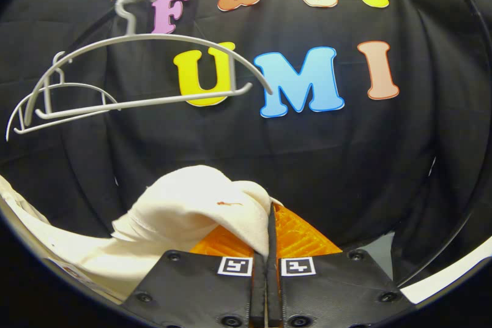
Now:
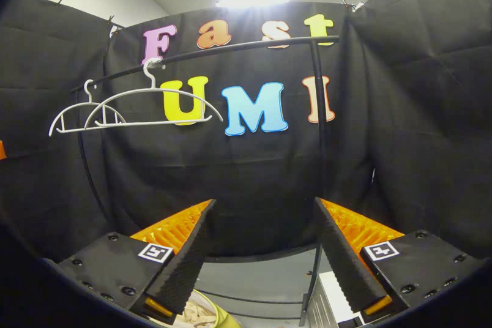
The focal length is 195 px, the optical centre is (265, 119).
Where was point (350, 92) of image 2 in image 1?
[412, 64]
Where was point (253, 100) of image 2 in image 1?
[296, 70]
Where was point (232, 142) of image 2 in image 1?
[271, 126]
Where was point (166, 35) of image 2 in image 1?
[178, 1]
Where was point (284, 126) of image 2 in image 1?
[339, 103]
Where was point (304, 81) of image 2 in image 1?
[360, 46]
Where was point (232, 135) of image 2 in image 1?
[271, 117]
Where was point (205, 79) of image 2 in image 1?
[231, 47]
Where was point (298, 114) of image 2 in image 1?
[356, 89]
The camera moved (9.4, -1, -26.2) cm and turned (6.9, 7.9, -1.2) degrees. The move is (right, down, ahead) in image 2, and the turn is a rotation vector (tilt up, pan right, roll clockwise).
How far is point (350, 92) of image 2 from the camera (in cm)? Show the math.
Match in image 1: (412, 64)
Lens distortion: too large to triangulate
Depth by eye: about 107.0 cm
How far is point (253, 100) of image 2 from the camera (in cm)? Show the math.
Match in image 1: (296, 70)
Lens distortion: too large to triangulate
Depth by eye: about 109.1 cm
